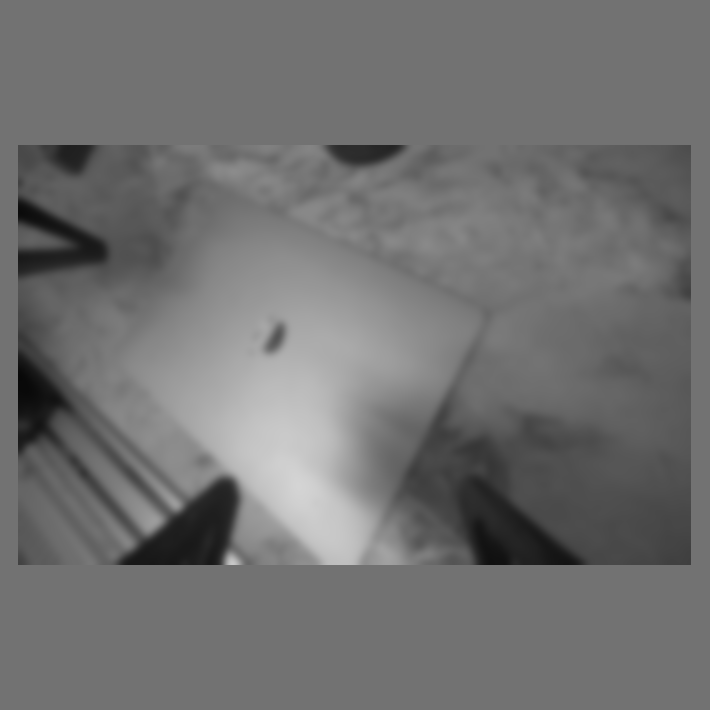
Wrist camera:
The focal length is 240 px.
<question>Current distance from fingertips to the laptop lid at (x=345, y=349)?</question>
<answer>12.4 cm</answer>
